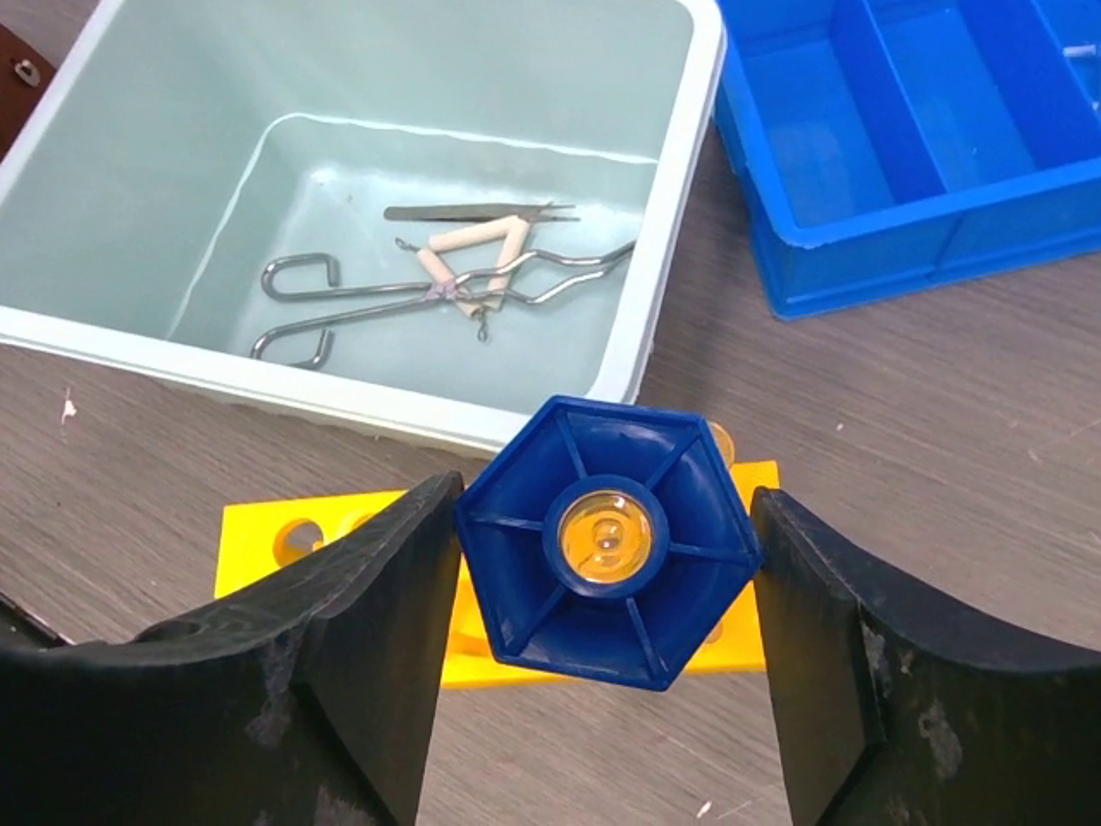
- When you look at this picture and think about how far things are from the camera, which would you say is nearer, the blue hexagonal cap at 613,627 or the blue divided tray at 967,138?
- the blue hexagonal cap
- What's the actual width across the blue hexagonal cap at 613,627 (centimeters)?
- 5.5 cm
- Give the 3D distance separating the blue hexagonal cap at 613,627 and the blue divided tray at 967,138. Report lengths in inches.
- 16.3 in
